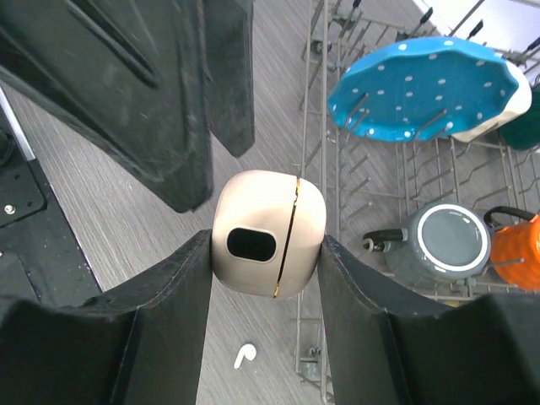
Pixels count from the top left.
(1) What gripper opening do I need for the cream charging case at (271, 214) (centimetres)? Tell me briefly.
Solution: Maybe 4.2 cm.
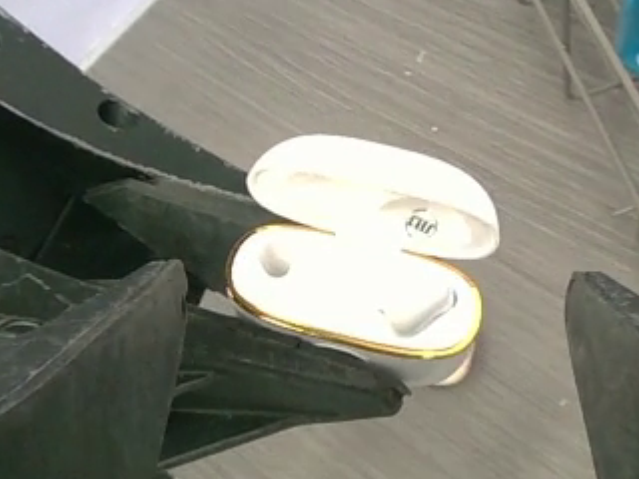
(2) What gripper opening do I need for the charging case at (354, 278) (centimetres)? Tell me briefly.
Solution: Maybe 4.8 cm.
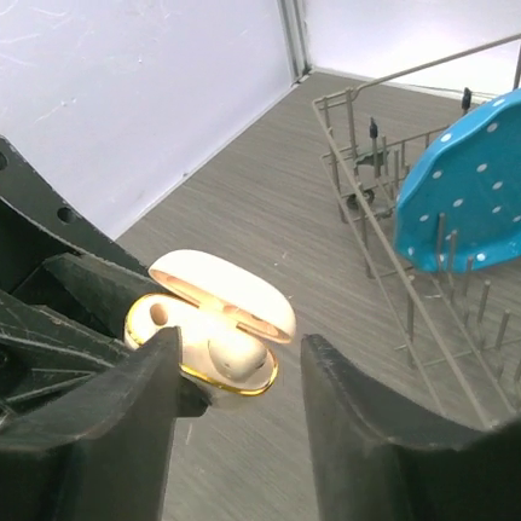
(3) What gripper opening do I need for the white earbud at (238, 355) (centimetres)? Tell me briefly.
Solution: Maybe 1.6 cm.
